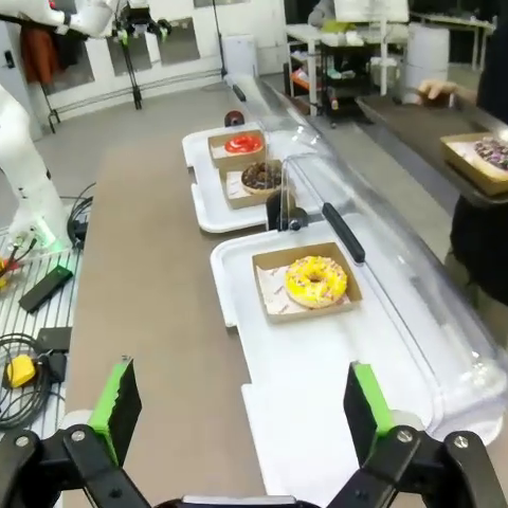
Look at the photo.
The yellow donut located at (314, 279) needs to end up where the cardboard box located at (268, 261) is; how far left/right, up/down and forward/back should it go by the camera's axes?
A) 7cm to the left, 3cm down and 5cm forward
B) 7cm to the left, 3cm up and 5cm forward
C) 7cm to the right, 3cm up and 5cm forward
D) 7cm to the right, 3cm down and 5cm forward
B)
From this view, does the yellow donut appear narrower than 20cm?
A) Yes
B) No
A)
